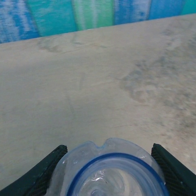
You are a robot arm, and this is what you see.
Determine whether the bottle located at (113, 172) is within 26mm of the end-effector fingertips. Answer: yes
